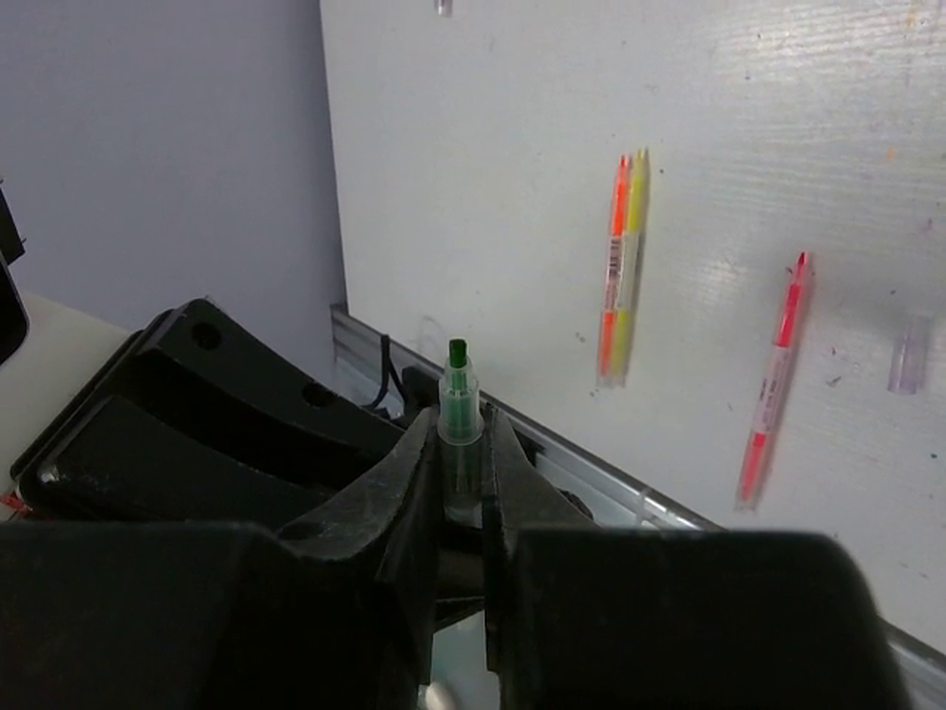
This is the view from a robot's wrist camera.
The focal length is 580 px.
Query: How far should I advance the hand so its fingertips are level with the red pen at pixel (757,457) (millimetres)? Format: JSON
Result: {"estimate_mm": 75}
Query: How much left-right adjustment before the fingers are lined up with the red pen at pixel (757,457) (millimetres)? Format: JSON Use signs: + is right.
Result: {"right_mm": 151}
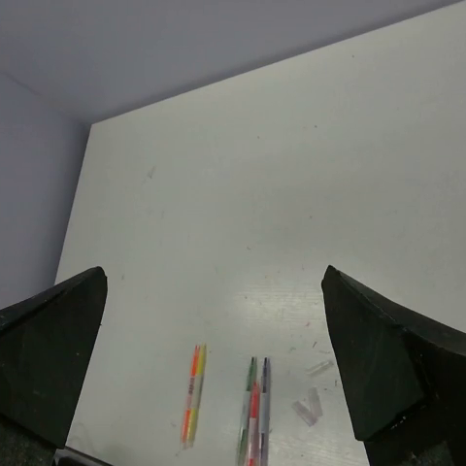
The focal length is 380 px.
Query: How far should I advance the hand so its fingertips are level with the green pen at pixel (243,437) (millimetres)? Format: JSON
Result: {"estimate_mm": 33}
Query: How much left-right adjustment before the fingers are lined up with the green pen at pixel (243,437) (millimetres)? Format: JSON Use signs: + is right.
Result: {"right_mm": 28}
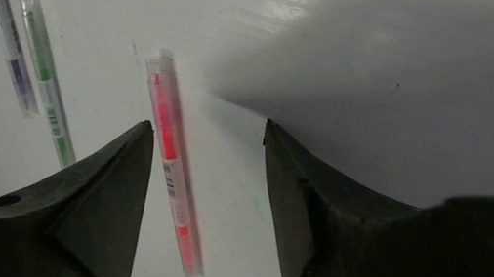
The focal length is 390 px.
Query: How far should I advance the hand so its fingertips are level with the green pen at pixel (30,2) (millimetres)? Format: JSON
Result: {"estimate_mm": 100}
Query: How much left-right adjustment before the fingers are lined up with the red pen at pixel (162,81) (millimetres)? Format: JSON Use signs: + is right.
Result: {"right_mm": -23}
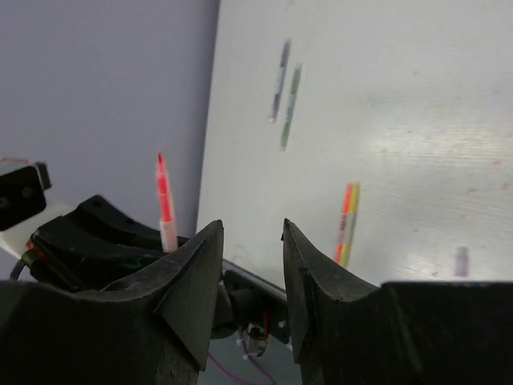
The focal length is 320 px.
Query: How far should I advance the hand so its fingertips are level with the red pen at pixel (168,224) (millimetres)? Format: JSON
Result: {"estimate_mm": 35}
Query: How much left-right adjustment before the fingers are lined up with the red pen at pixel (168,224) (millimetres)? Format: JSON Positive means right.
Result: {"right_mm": -57}
